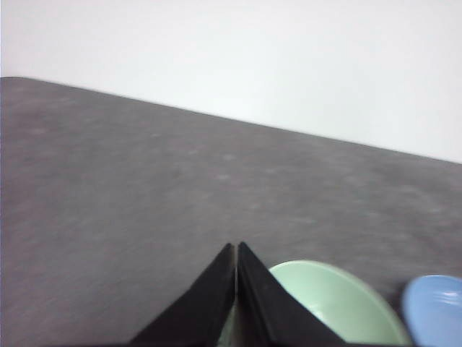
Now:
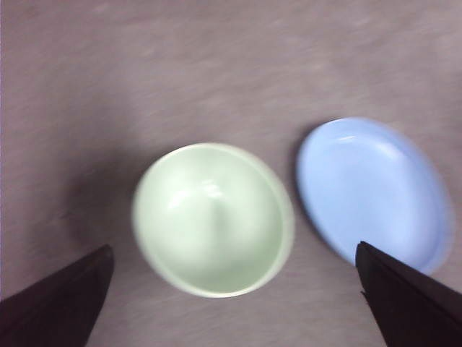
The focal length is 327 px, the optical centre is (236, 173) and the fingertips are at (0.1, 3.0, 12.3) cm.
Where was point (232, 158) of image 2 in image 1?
[341, 281]
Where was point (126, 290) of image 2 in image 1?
out of view
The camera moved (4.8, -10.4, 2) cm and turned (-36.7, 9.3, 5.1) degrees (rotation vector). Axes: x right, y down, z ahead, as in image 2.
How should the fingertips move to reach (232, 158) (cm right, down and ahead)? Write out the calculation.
Same point in image 1: (341, 281)
Lens distortion: small
Without the rotation = (341, 281) rotated by (36.7, -9.3, -5.1) degrees = (283, 57)
Parallax in y = 57 − 158 = -101 px
Pixels from centre = 57 − 173 = -116 px
Depth = (focal length × move down − pixels from centre × move ahead) / parallax = (327 × (-10.4) − (-116) × 2) / (-101) = (-3400.8 − (-232)) / (-101) = -3168.8 / (-101) = 31.4 cm
Right of the camera = (x − centre x) × depth / focal length = (232 − 236) × 31.4 / 327 = -0.4 cm
Down from the camera = (y − centre y) × depth / focal length = (158 − 173) × 31.4 / 327 = -1.4 cm
From the fingertips = (right, down, depth) − fingertips = (-0.4, -1.4, 31.4) − (0.1, 3.0, 12.3) = (-0.5, -4.4, 19.1) cm
Between the fingers? no
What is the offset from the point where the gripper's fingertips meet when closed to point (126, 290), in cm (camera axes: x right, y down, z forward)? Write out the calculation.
Same point in image 1: out of view, so can't triangulate
Depth ≈ 28.6 cm
Right of the camera ≈ -9.5 cm
Down from the camera ≈ 10.1 cm
From the fingertips = (right, down, depth) − fingertips = (-9.5, 10.1, 28.6) − (0.1, 3.0, 12.3) = (-9.6, 7.1, 16.3) cm
Between the fingers? no
